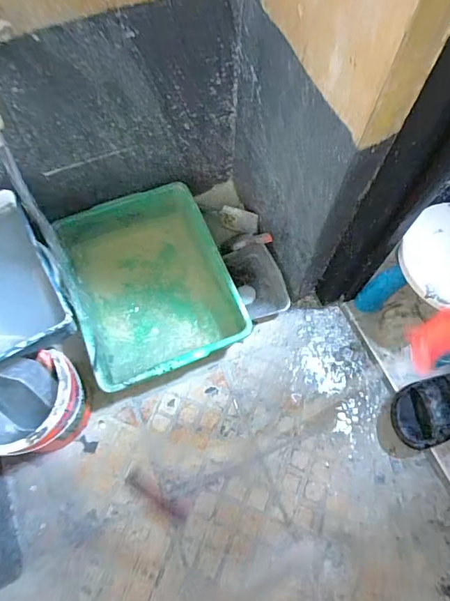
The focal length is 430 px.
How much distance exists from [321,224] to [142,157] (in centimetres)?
40.8

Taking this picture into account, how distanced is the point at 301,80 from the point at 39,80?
1.293 feet

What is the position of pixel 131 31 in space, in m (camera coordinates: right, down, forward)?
(-0.141, -0.404, 0.642)

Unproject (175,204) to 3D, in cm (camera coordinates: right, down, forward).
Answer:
(-11.2, -21.5, 95.6)

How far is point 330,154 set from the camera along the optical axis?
0.59 m

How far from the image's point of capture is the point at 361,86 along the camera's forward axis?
47.7cm

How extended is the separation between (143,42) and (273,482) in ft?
2.64

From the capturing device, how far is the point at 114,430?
0.86m

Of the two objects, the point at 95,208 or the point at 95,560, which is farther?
the point at 95,208

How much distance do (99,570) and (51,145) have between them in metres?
0.77

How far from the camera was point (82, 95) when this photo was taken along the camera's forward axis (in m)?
0.70

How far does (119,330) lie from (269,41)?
23.53 inches

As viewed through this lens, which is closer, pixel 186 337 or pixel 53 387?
pixel 53 387

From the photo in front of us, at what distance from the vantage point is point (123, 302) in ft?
3.07

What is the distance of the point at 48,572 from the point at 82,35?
2.928 feet

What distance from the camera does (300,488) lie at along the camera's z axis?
2.698 ft

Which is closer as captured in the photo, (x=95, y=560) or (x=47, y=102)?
(x=47, y=102)

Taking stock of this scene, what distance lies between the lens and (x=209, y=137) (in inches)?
35.65

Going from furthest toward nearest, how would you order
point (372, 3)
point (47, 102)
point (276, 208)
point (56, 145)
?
point (276, 208)
point (56, 145)
point (47, 102)
point (372, 3)

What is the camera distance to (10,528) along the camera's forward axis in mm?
786

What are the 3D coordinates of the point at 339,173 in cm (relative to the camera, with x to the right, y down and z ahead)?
(16.0, -17.8, 59.7)

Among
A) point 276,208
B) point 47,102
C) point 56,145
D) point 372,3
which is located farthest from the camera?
point 276,208

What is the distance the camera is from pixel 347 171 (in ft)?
1.92
